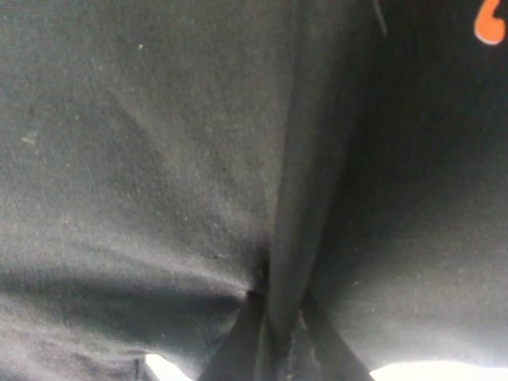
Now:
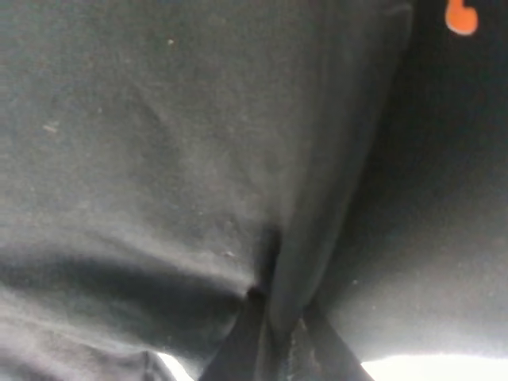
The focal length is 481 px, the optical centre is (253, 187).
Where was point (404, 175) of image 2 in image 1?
[395, 165]
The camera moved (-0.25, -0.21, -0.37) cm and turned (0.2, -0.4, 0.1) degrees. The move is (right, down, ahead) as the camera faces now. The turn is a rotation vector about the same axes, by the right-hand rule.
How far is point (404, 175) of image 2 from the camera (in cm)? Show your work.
In image 1: (395, 165)
Lens distortion: small
Corrected for the turn = (395, 165) rotated by (-0.2, 0.4, -0.1) degrees = (399, 166)
Disparity in y = 166 - 175 = -9 px, too small to triangulate
Depth: about 12.5 cm
